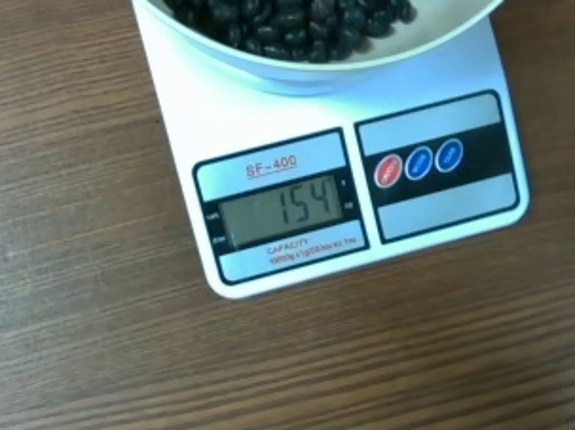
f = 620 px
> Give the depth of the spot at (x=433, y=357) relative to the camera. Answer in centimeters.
Somewhere near 29.1 cm.
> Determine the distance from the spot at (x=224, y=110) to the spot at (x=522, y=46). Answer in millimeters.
Roughly 152 mm.
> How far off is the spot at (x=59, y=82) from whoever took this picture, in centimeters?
I'd say 28.5 cm.
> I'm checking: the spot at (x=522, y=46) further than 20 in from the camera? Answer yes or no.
no
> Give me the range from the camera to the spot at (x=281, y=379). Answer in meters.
0.285 m from the camera.
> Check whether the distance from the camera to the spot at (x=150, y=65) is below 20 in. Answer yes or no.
yes
